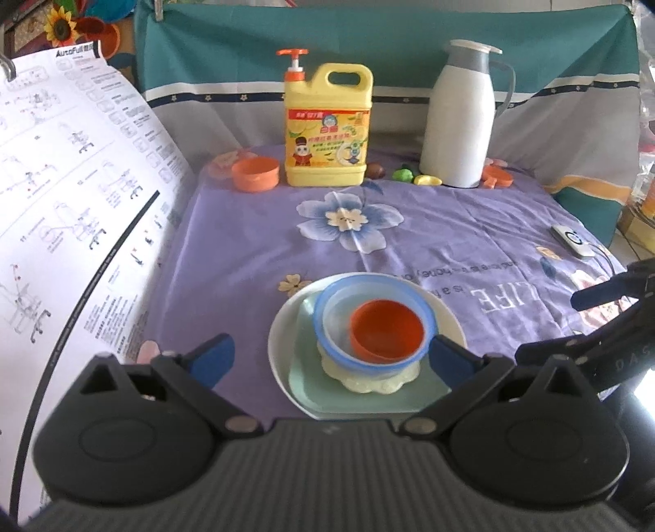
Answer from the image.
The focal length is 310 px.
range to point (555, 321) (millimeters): 316
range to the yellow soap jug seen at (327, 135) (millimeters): 492
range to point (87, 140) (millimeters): 351
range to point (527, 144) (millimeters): 674
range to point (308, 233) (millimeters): 442
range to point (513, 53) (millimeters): 489
